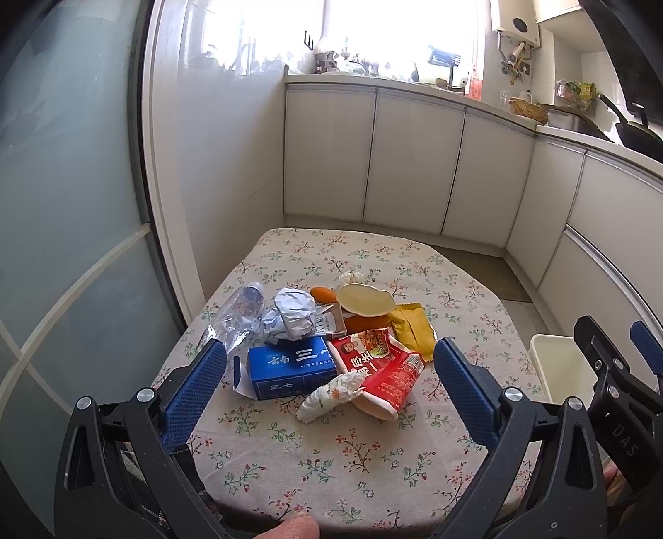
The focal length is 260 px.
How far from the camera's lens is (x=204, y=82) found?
434 mm

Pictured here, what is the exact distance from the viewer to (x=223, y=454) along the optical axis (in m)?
0.221

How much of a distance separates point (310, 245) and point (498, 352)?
481 mm

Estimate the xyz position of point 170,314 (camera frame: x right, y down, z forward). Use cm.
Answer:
(-28.3, 7.5, 38.0)

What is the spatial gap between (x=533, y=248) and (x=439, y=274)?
0.749 meters

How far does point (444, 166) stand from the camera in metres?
1.008

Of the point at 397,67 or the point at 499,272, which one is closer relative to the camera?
the point at 499,272

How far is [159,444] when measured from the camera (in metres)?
0.044

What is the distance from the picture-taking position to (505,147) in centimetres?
88.8

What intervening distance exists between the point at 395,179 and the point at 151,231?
3.359ft

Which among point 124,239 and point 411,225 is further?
point 411,225

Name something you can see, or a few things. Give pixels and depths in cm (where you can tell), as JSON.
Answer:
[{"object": "flowered tablecloth", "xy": [332, 464], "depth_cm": 22.8}, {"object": "crushed clear bottle", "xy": [240, 311]}, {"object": "round lid", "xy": [365, 299], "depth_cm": 38.2}, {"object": "blue carton", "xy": [290, 367], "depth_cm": 29.8}, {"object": "yellow packet", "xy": [412, 330], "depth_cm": 39.2}, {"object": "white wrapper", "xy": [332, 394], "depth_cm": 26.6}]

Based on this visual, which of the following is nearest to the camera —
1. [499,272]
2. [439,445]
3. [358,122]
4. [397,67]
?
[439,445]

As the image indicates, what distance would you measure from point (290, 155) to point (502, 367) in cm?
113.5

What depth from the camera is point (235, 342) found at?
331 mm

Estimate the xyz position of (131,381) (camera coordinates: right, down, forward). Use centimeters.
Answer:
(-30.7, 16.9, 27.6)

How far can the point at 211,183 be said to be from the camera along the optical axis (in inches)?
23.86

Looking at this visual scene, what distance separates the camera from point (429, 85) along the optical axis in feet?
3.578
